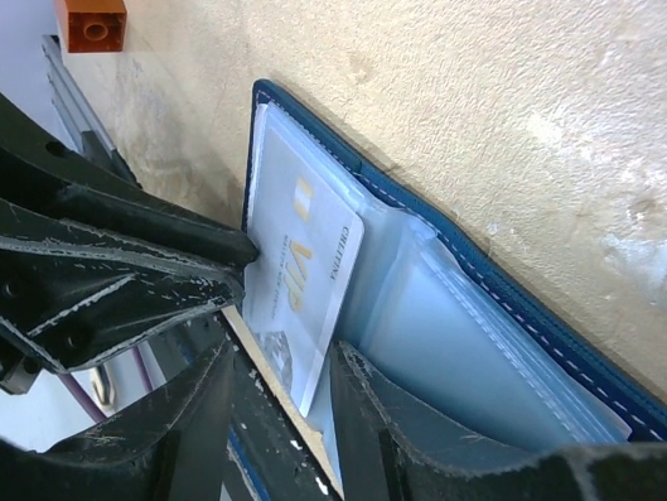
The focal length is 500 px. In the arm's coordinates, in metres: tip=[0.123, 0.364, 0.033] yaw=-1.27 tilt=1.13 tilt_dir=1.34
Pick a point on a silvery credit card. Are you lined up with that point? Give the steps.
Silvery credit card: at (305, 231)
Where the gripper would land if lowered vertically: (314, 343)
Error right in the picture ~ -0.003 m
Error up in the picture ~ 0.035 m
Picture right, in the arm's axes = (cos(yaw), sin(yaw)) = (cos(-1.27), sin(-1.27)) = (0.296, -0.955)
Picture up, in the arm's axes = (-sin(yaw), cos(yaw)) = (0.955, 0.296)
Move = error right * picture right + error up * picture up = -0.003 * (0.296, -0.955) + 0.035 * (0.955, 0.296) = (0.033, 0.013) m
Goal = tip + move = (0.123, 0.364) + (0.033, 0.013) = (0.156, 0.377) m
Distance to move = sqrt(0.033**2 + 0.013**2) = 0.035 m
Lined up (within 0.02 m)? 0.035 >= 0.02, so no
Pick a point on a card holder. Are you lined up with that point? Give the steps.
Card holder: at (491, 335)
Where the gripper would land if lowered vertically: (314, 343)
Error right in the picture ~ 0.061 m
Error up in the picture ~ 0.030 m
Picture right, in the arm's axes = (cos(yaw), sin(yaw)) = (cos(-1.27), sin(-1.27)) = (0.296, -0.955)
Picture up, in the arm's axes = (-sin(yaw), cos(yaw)) = (0.955, 0.296)
Move = error right * picture right + error up * picture up = 0.061 * (0.296, -0.955) + 0.030 * (0.955, 0.296) = (0.047, -0.049) m
Goal = tip + move = (0.123, 0.364) + (0.047, -0.049) = (0.170, 0.315) m
Distance to move = sqrt(0.047**2 + (-0.049)**2) = 0.068 m
Lined up (within 0.02 m)? 0.068 >= 0.02, so no
